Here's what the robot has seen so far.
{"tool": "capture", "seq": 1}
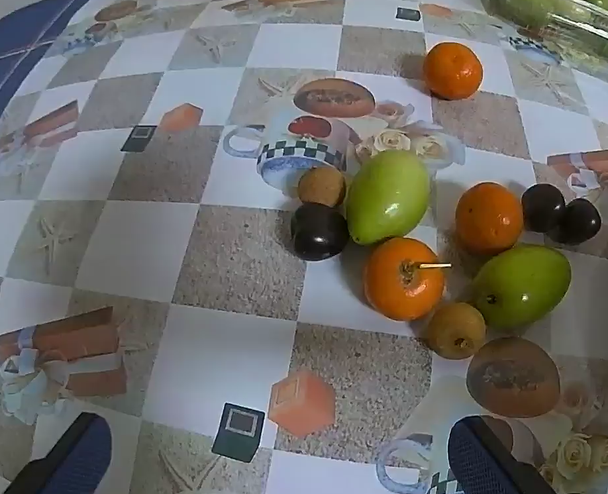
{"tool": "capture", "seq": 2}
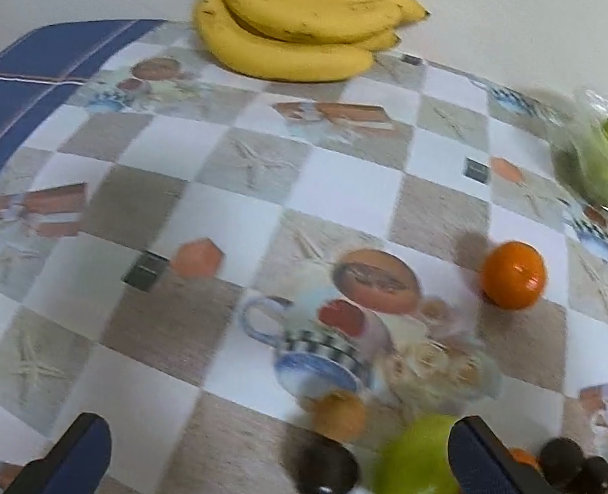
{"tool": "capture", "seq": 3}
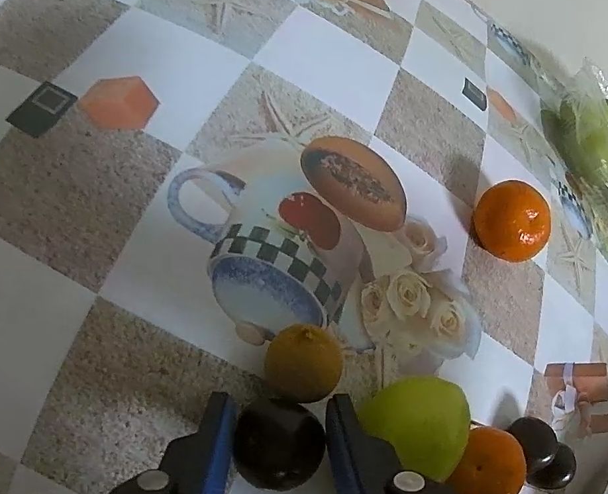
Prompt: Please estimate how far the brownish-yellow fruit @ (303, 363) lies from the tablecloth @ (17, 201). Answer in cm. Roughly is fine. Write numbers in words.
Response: eleven centimetres

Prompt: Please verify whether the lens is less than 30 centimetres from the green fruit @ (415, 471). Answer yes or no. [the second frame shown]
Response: yes

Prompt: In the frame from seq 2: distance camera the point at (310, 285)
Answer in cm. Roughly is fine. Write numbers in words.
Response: twenty-three centimetres

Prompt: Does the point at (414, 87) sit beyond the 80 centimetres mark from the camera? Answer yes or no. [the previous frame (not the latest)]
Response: no

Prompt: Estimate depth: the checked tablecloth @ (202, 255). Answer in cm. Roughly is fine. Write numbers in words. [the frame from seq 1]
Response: twenty-two centimetres

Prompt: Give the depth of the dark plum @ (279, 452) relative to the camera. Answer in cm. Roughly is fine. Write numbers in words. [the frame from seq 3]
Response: ten centimetres

